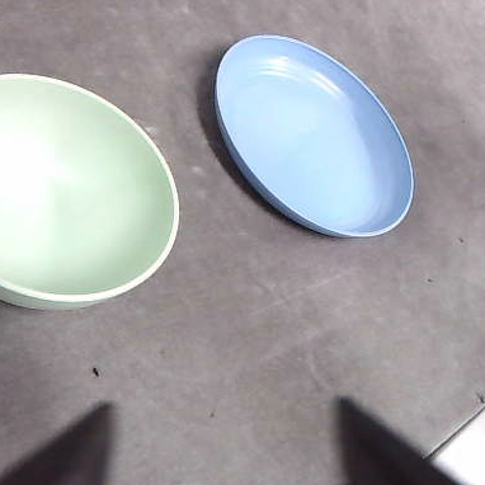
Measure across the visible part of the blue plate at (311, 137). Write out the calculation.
True span ~ 19.8 cm
Edges: (226, 53), (396, 223)
Span in the image = sqrt((396 - 226)**2 + (223 - 53)**2) = 240 px
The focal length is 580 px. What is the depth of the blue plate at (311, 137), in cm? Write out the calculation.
Distance = focal length * true span / span in the image = 580 * 19.8 / 240 = 47.9 cm
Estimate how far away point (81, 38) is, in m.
0.428
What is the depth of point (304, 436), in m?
0.371
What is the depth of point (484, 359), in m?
0.495
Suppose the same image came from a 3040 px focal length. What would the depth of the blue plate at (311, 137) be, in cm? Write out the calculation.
Distance = focal length * true span / span in the image = 3040 * 19.8 / 240 = 250.8 cm
